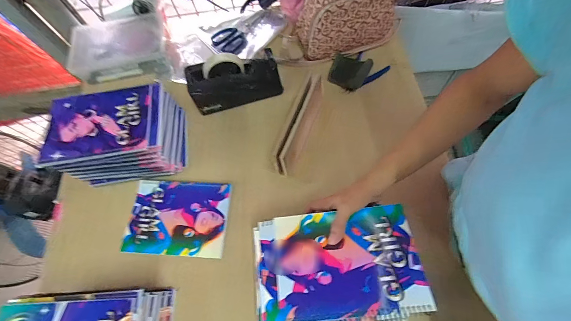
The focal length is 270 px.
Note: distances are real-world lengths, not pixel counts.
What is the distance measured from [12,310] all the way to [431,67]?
1353 millimetres

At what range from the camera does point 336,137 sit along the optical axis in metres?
0.622

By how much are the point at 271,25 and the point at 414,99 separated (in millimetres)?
465

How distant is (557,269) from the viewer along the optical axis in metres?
0.199

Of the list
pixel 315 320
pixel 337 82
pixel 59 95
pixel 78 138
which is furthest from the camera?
pixel 59 95

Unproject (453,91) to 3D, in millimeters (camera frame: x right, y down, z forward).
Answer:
(234, -96, 381)

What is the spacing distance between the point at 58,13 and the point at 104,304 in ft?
2.436

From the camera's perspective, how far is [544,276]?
0.671ft

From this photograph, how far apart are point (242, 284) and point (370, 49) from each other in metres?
0.631

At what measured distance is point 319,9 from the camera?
0.588m

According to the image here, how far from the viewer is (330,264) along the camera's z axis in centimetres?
39.3

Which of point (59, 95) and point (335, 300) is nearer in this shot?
point (335, 300)

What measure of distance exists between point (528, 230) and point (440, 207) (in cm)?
35.4

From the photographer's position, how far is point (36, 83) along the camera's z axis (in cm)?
95.6

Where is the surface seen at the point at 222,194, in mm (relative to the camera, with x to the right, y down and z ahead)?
(-130, 71, 566)

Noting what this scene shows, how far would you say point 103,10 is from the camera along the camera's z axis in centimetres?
78.9

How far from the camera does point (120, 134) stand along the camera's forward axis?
51.3 centimetres

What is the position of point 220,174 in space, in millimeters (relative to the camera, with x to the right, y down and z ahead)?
(-138, 29, 583)

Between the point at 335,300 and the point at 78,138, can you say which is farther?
the point at 78,138

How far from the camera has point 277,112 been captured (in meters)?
0.627

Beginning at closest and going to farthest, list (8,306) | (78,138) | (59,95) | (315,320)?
(315,320) → (8,306) → (78,138) → (59,95)

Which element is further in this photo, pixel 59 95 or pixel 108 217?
pixel 59 95

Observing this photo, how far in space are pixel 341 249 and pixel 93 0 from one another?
0.924m
